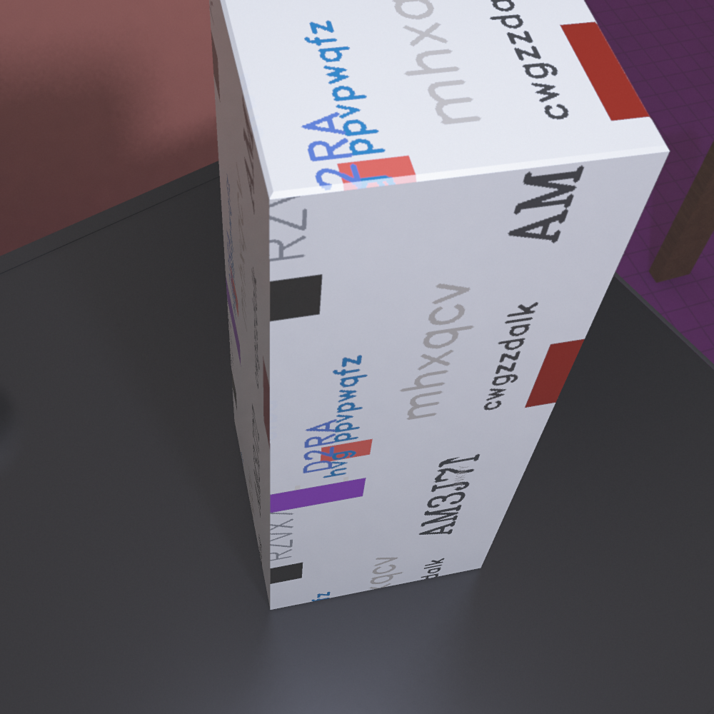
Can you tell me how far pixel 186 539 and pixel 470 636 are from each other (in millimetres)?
98

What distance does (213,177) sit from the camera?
42.1 cm

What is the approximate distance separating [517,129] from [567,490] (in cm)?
20.2

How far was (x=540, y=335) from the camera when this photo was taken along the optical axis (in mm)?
214

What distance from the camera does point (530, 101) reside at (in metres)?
0.176

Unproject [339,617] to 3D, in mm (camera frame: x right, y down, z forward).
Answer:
(-6, 84, 316)

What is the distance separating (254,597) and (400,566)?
4.9 cm

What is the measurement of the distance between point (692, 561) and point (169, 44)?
0.511 meters

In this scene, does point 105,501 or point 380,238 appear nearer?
point 380,238

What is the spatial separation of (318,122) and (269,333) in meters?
0.043

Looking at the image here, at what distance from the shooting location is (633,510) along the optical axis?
0.345 metres

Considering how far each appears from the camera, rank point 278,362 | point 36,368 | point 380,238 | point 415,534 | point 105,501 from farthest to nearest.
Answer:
point 36,368
point 105,501
point 415,534
point 278,362
point 380,238

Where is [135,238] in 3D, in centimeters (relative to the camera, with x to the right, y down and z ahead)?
(-9.0, -4.8, 39.9)

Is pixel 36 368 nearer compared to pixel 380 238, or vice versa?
pixel 380 238

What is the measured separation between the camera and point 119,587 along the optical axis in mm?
316

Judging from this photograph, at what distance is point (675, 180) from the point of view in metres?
2.098

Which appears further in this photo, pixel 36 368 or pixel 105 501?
pixel 36 368

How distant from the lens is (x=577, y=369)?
0.378 m

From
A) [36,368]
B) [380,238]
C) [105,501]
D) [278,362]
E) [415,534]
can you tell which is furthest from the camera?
[36,368]

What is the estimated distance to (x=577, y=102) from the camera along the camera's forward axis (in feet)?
0.581

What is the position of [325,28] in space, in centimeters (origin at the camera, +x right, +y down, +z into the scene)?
(-0.6, -6.1, 18.4)

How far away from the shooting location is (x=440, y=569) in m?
0.321

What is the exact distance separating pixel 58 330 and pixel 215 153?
436 mm
